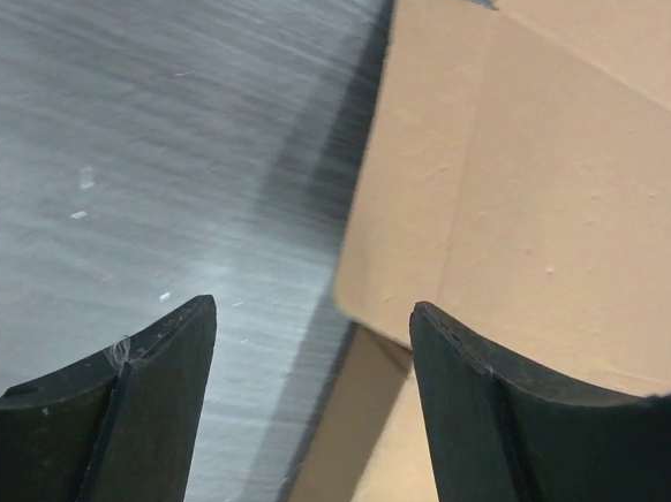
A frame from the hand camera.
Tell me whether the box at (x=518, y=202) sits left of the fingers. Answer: no
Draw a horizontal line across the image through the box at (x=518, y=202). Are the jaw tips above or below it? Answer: below
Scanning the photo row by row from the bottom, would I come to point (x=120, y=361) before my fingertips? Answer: yes
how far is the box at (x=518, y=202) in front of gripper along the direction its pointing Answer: ~8.3 cm
